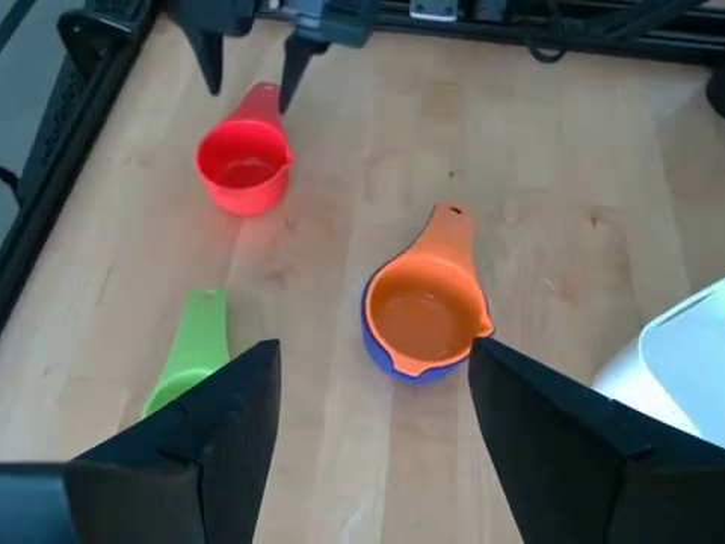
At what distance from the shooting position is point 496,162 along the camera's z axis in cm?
46.4

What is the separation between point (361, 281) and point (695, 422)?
0.26m

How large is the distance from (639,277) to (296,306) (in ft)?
0.93

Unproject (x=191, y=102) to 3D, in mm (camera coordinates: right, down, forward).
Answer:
(-173, -171, 485)

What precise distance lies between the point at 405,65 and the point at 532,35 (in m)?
0.14

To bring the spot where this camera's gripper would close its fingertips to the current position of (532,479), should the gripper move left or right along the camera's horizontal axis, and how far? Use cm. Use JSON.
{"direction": "right", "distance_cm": 2.4}

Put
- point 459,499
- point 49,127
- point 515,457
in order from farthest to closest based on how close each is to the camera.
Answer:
1. point 49,127
2. point 459,499
3. point 515,457

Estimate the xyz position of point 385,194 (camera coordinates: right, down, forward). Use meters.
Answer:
(0.020, -0.070, 0.441)

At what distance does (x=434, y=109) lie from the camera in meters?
0.49

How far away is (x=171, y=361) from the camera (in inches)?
12.85

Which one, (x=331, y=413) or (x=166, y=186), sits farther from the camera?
(x=166, y=186)

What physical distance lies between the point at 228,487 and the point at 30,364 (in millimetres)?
368

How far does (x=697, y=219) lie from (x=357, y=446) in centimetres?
35.8

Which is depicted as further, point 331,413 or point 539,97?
point 539,97

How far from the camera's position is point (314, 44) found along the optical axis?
0.34 m

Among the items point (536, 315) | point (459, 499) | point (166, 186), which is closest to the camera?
point (459, 499)

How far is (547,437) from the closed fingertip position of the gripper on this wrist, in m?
0.04

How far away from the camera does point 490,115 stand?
49.2 centimetres

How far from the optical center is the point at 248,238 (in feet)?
1.35

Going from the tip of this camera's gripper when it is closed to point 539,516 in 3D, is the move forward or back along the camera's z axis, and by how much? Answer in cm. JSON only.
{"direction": "back", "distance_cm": 2.8}

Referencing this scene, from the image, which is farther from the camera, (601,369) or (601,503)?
(601,369)

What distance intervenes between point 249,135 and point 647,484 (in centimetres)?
40.3

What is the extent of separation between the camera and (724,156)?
480 millimetres

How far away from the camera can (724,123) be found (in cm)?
50.1

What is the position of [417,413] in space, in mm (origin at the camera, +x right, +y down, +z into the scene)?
(39, 101, 351)

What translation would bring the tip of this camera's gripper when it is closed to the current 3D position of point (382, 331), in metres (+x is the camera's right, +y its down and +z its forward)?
(0.009, 0.024, 0.253)

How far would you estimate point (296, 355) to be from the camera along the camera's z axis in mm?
367
